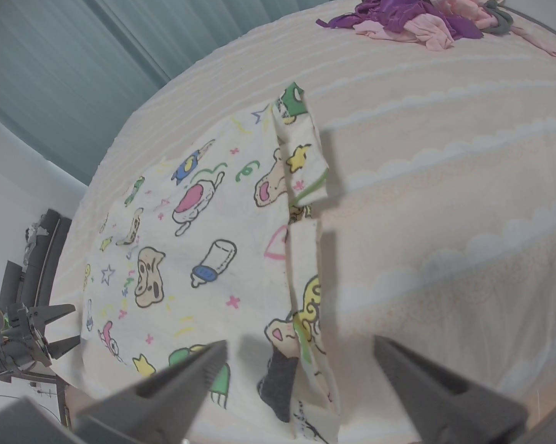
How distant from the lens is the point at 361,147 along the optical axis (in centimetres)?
15.0

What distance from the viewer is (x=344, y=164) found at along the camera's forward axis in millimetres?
149

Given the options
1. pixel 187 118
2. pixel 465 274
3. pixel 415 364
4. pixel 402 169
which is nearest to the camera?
pixel 415 364

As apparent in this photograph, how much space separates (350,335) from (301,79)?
310 mm

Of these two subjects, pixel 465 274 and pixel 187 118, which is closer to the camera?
pixel 465 274

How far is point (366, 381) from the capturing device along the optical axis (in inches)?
2.97

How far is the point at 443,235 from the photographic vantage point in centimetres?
9.2

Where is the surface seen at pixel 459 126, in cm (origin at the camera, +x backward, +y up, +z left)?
(-12.0, 8.5, -14.9)

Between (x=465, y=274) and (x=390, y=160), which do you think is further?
(x=390, y=160)

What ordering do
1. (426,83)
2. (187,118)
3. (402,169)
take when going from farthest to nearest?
1. (187,118)
2. (426,83)
3. (402,169)

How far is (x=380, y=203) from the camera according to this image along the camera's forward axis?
120mm

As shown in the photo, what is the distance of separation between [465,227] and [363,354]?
0.310ft

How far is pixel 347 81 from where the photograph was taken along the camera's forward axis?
8.15 inches

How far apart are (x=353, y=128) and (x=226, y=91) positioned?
12.21 inches

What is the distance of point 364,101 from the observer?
0.177 metres

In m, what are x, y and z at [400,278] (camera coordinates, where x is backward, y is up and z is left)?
(-0.093, -0.030, -0.066)

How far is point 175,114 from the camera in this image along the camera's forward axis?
17.76 inches

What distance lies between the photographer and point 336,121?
0.585 ft

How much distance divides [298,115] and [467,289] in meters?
0.150

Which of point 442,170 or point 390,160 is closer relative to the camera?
point 442,170

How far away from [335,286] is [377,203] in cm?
6.1

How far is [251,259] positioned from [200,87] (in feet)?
1.890

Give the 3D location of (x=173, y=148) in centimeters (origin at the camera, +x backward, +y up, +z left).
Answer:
(-32.3, 13.1, 18.3)
